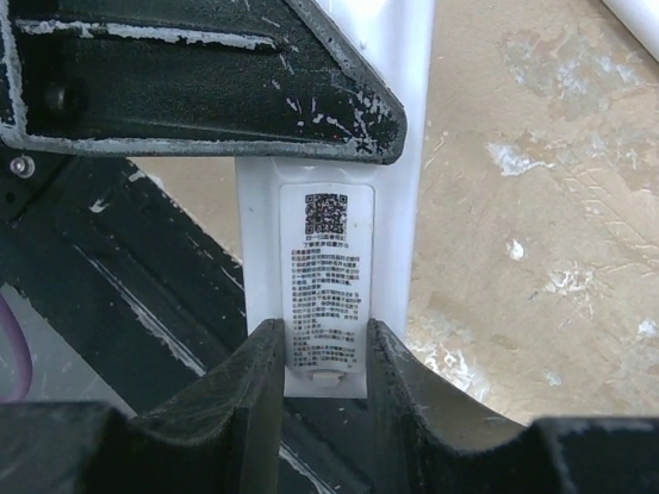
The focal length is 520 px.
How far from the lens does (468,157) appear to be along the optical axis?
0.27 m

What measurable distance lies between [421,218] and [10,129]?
0.686ft

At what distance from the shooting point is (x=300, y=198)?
0.433 feet

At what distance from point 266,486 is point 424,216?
0.654 feet

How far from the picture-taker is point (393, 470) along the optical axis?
0.08 m

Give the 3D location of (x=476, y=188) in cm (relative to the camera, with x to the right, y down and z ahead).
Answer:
(7.7, -3.1, 27.0)

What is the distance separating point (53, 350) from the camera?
312 mm

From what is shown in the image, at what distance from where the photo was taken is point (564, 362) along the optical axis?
0.881 ft

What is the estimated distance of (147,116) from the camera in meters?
0.11

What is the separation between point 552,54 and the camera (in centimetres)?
26.1

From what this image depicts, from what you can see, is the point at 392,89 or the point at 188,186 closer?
the point at 392,89

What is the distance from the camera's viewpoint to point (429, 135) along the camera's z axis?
0.894ft

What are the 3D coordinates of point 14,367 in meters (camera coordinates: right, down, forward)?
(-0.193, 0.074, 0.317)

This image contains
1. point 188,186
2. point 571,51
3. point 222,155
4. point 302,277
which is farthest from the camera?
point 188,186

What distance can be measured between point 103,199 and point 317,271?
212 millimetres

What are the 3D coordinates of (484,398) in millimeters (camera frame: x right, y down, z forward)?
(83, 81, 276)

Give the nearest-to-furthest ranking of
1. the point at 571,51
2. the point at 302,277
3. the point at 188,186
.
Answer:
the point at 302,277 < the point at 571,51 < the point at 188,186

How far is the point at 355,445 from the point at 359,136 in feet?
0.72

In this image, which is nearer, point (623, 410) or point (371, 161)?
point (371, 161)

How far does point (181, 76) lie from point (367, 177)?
1.97 inches

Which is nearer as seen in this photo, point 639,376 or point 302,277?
point 302,277

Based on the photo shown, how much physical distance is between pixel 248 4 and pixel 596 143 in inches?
8.63

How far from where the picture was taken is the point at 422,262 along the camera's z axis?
0.907 ft
